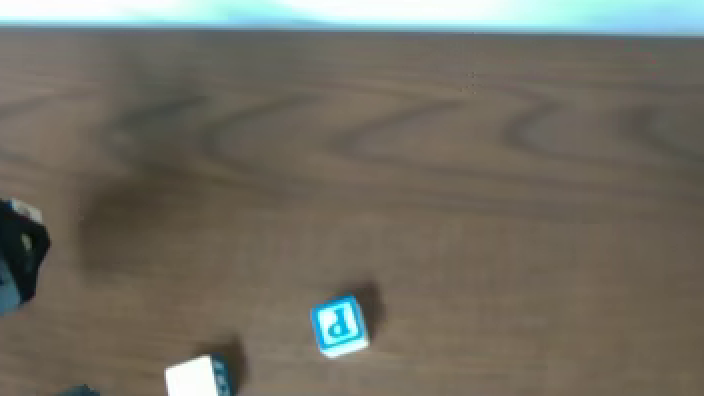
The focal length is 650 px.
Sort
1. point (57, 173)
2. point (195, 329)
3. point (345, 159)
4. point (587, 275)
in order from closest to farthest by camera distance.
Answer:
point (587, 275), point (195, 329), point (345, 159), point (57, 173)

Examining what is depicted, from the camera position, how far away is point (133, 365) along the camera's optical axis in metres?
0.475

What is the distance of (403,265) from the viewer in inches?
18.44

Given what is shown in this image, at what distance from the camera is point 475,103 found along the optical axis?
50.7 cm

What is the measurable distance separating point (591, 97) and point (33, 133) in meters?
0.456

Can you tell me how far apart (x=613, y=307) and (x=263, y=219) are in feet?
0.860

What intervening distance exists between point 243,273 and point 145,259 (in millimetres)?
78

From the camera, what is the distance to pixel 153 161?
1.755 ft

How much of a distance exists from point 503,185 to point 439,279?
0.284 ft

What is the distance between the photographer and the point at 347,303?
17.07 inches

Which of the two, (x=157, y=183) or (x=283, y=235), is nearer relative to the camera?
(x=283, y=235)

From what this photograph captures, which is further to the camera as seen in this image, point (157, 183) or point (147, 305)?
point (157, 183)

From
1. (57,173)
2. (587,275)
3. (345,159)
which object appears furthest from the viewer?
(57,173)

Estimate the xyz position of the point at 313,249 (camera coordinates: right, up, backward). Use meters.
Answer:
(-0.027, -0.038, -0.485)

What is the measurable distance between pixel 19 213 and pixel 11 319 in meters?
0.132

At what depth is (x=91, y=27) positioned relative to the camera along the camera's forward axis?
599 millimetres

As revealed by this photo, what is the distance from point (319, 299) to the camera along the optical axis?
1.543 ft

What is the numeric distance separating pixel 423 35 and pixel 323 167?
0.142 meters

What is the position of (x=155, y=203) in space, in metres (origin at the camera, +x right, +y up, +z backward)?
(-0.151, -0.004, -0.521)

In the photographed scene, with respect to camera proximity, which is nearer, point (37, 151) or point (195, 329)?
point (195, 329)

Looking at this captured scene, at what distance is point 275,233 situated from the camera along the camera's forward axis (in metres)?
0.495

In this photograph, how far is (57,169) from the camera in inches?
21.50

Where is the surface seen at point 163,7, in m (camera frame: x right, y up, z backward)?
(-0.165, 0.169, -0.591)
